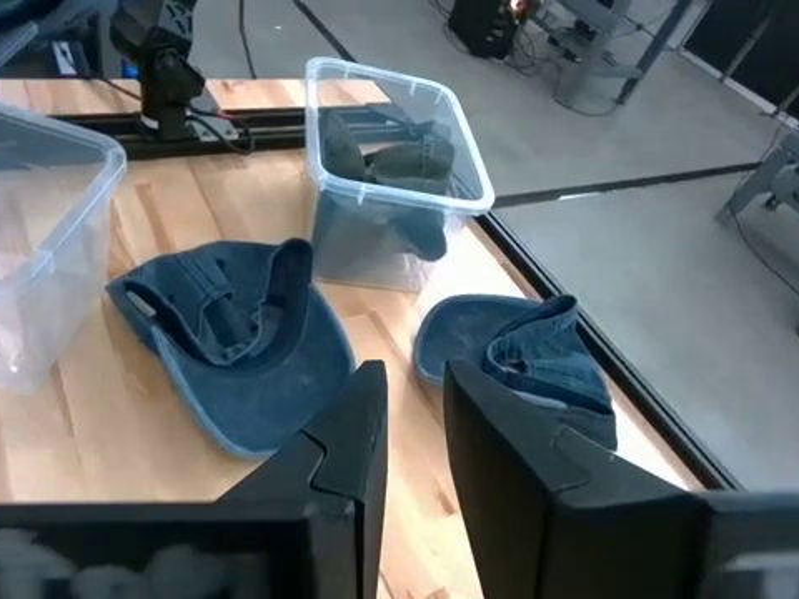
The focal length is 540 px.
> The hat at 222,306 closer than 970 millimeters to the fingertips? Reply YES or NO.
YES
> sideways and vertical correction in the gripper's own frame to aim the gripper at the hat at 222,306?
157 millimeters to the left and 138 millimeters down
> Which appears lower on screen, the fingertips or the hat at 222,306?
the fingertips
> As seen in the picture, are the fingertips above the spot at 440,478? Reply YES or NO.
YES
